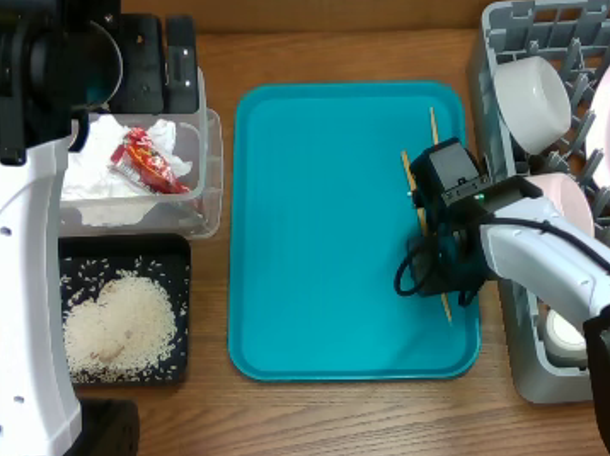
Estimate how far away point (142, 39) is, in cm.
52.8
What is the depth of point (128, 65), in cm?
53.0
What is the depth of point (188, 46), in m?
0.549
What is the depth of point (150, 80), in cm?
53.5
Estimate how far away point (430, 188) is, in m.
0.770
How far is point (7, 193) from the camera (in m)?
0.375
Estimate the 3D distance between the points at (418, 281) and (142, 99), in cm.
40.1
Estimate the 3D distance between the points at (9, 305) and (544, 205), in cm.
42.8
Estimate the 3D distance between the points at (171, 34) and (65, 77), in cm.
18.3
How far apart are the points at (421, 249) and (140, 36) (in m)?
0.418
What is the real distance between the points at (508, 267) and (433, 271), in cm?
20.6
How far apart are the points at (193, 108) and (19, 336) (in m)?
0.231
